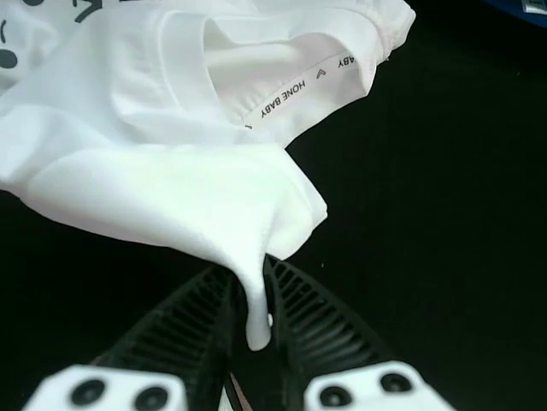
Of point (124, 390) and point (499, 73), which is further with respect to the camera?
point (499, 73)

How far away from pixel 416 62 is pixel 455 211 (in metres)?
0.092

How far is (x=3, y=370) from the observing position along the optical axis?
202mm

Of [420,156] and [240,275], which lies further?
[420,156]

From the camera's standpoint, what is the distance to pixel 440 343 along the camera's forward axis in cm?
24.6

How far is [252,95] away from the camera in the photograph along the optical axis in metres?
0.206

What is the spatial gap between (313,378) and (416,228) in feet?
0.560

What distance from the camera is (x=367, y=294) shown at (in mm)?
234

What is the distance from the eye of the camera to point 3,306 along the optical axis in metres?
0.198

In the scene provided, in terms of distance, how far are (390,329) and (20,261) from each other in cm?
21.1

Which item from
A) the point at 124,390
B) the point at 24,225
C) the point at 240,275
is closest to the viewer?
the point at 124,390

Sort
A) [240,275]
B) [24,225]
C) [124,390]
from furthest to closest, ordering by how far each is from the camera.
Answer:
1. [24,225]
2. [240,275]
3. [124,390]

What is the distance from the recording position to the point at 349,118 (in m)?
0.220

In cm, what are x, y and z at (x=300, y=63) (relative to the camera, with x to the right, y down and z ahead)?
(0.9, -7.6, 20.7)

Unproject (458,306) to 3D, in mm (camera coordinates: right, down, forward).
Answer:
(111, 64, 245)

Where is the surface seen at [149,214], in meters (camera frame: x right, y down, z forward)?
(-0.043, 0.003, 0.125)

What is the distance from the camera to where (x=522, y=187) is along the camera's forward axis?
0.246 metres

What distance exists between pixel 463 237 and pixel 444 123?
0.071 metres

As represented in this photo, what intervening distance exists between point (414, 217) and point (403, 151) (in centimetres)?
4.0

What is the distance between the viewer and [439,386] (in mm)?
249

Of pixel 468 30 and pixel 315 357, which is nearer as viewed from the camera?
pixel 315 357

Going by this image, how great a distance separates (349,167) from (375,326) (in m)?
0.100

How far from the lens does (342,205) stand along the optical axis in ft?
0.735
